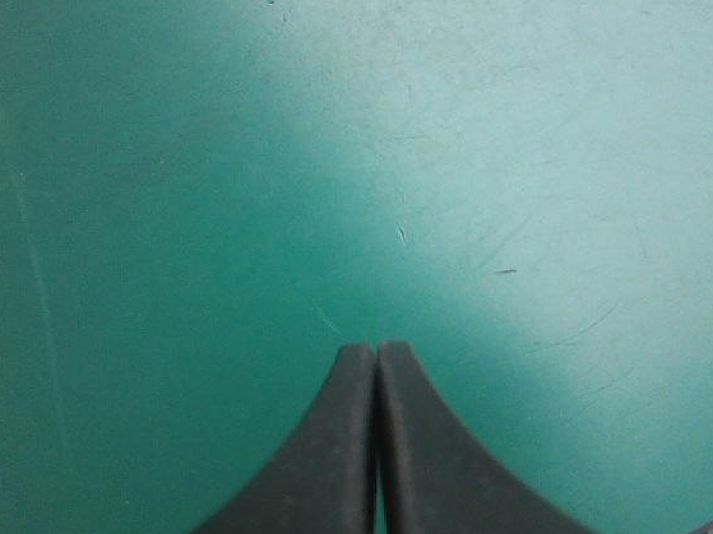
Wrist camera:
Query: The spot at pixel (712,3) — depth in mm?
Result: 282 mm.
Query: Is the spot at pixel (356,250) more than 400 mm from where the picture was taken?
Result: No.
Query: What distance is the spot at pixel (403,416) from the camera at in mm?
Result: 90 mm.
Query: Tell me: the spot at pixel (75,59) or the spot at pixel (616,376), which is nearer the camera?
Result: The spot at pixel (616,376).
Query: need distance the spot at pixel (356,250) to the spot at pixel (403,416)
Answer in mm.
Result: 216 mm.
